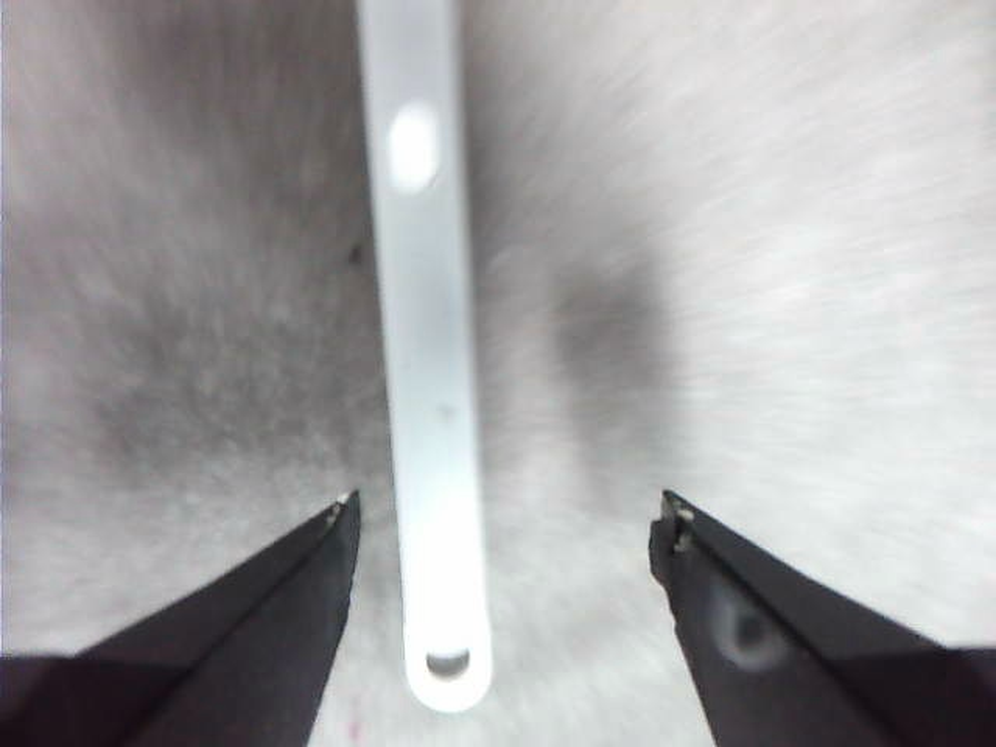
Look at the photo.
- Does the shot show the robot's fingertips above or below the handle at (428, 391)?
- Below
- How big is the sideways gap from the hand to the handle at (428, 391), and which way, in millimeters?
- 17 millimeters left
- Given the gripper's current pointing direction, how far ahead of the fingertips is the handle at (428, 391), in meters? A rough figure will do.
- Approx. 0.03 meters
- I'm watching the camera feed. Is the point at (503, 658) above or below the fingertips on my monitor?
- Below
